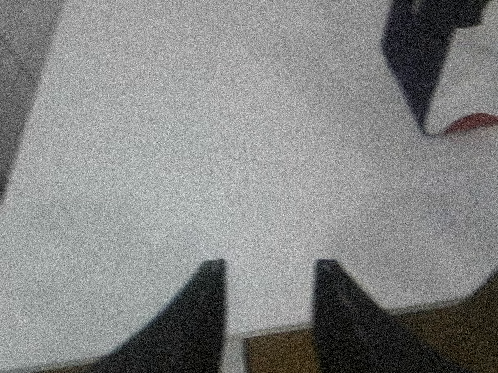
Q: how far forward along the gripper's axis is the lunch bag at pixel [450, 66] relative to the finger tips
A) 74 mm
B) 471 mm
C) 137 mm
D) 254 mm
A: D
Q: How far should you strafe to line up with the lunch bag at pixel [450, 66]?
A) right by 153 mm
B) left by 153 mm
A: A
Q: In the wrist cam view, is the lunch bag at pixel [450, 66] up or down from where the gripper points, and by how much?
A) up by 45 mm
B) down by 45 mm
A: A
